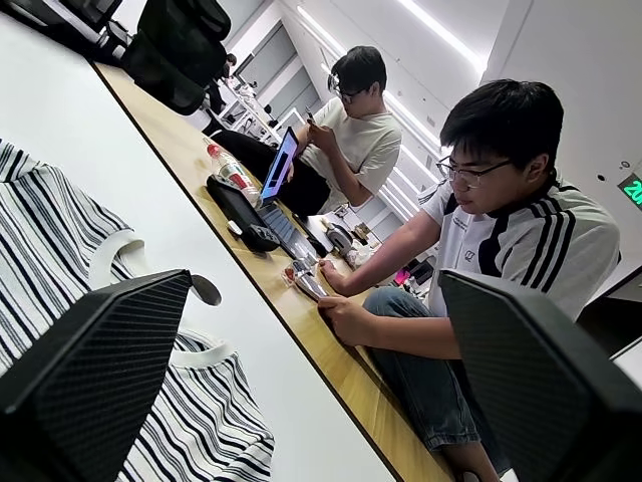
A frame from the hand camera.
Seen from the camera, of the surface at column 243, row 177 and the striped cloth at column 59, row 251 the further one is the surface at column 243, row 177.
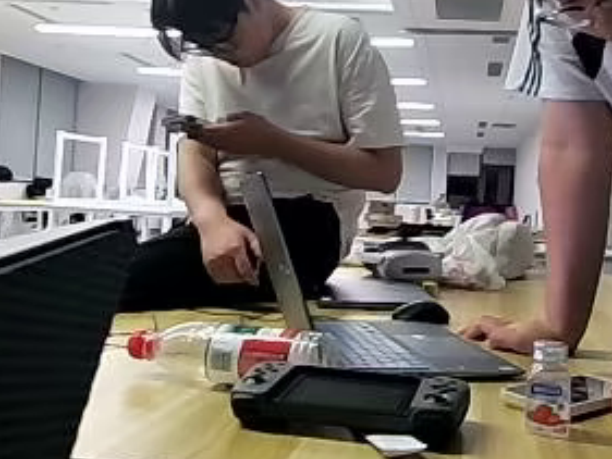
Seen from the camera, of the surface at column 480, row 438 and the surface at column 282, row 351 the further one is the surface at column 282, row 351.
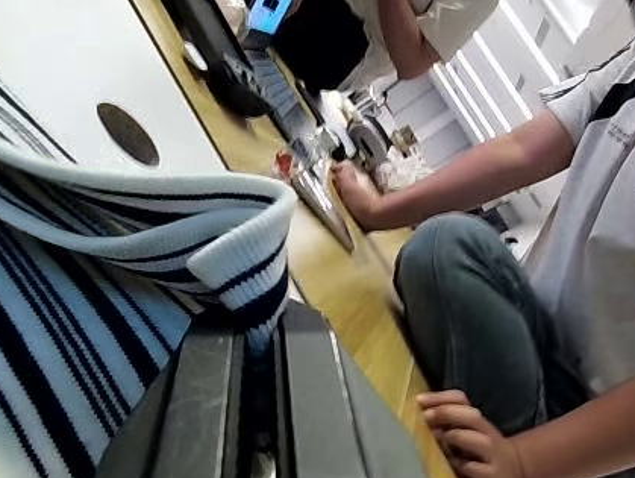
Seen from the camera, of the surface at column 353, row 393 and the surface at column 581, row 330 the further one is the surface at column 581, row 330.
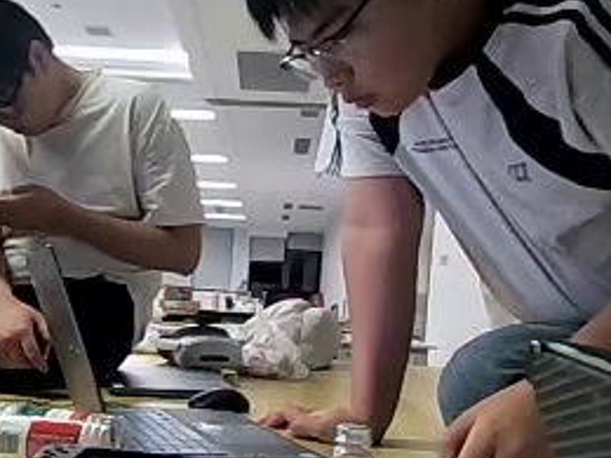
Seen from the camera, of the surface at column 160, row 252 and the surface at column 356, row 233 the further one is the surface at column 160, row 252.
